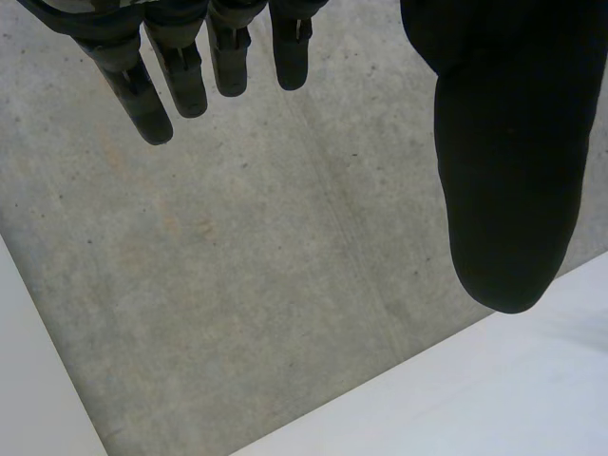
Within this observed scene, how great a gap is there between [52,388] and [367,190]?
64.8cm

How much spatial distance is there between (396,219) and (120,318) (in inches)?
22.11

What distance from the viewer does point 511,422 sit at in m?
0.49

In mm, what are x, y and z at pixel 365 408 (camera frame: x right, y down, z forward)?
(108, 317, 664)

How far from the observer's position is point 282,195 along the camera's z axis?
72.5 cm

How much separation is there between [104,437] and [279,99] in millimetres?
705

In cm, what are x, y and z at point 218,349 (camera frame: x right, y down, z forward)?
(-16.4, 22.3, 70.2)

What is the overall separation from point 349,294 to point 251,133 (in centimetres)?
37.0

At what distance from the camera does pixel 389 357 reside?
29.91 inches

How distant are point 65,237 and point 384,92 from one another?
668 mm

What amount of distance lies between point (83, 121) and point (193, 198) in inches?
9.31

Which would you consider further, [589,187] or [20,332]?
[589,187]

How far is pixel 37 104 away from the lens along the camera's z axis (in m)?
0.65

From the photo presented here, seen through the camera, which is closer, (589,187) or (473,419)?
(473,419)

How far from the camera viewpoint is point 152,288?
2.240 feet

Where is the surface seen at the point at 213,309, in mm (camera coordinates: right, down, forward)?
(-172, 147, 701)

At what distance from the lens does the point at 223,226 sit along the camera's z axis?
705 mm

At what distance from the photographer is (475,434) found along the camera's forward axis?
504 mm

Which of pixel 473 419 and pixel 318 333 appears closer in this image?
pixel 473 419

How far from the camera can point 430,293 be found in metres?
0.78

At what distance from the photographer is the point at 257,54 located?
0.72 metres
